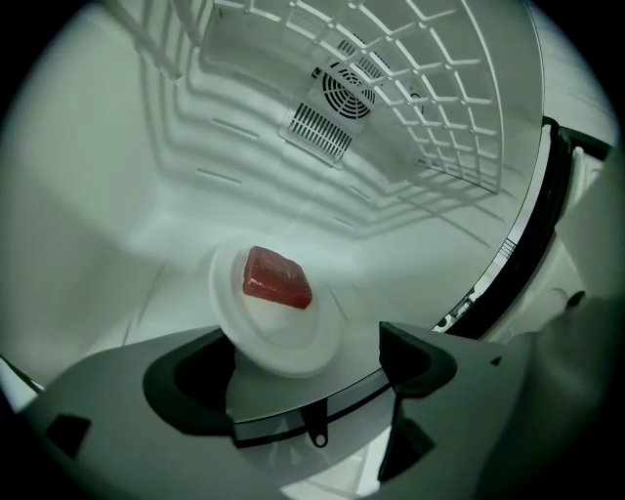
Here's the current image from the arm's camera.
In this image, the depth of point (438, 170) is roughly 177 mm.
In this image, the depth of point (433, 268) is roughly 180 mm.
In this image, the depth of point (366, 347) is roughly 145 mm.
In this image, the depth of point (368, 124) is roughly 164 mm.
In this image, the depth of point (445, 258) is roughly 167 mm.
In this image, the depth of point (271, 217) is roughly 198 mm.
In camera coordinates, point (409, 227) has a depth of 219 mm.
Point (438, 170) and point (368, 124) are 134 mm apart.
